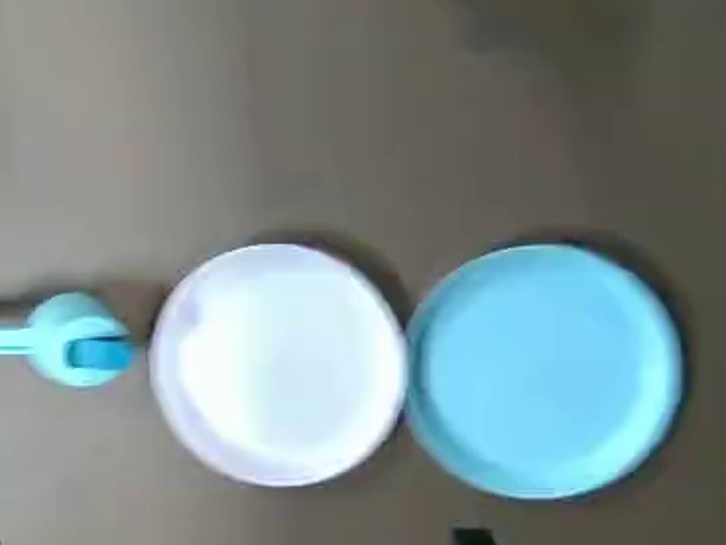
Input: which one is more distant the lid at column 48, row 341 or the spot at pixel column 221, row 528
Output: The spot at pixel column 221, row 528 is farther.
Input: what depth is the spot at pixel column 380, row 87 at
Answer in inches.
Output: Approximately 21.2 in.
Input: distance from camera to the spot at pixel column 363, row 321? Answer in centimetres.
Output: Looks like 55.7 cm.
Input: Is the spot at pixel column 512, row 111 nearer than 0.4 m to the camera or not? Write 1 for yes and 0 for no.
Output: 0
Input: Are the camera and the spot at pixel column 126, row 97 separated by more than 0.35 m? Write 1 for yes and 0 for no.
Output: 1
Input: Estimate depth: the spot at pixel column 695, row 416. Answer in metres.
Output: 0.562 m or so.
